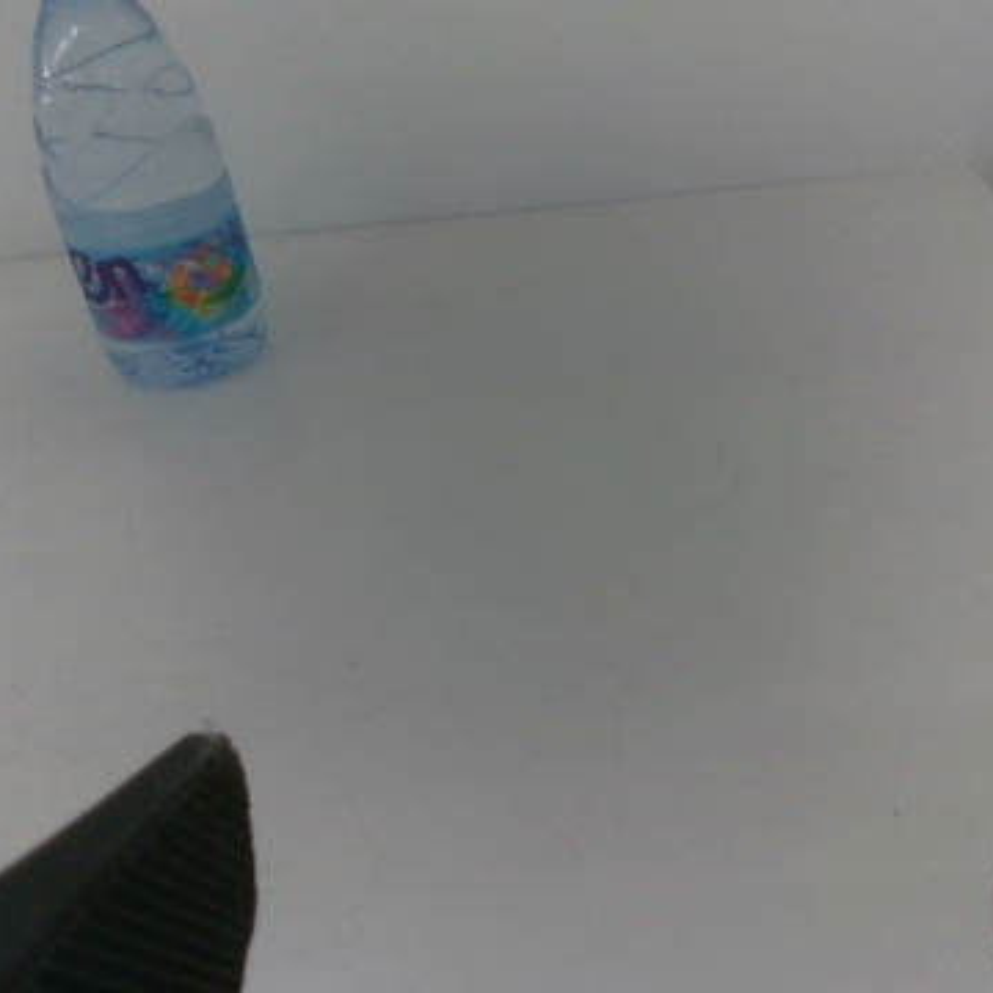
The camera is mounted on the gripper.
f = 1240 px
(1) Is the target, the blue-capped bottle at (136, 175), left or right of where the fingers are?
Solution: left
(2) Along the approach direction, how far is the blue-capped bottle at (136, 175) past the fingertips? Use centimetres. Just the number.
Solution: 36.0
(3) up or down in the picture so the gripper points at the blue-capped bottle at (136, 175)
Solution: up
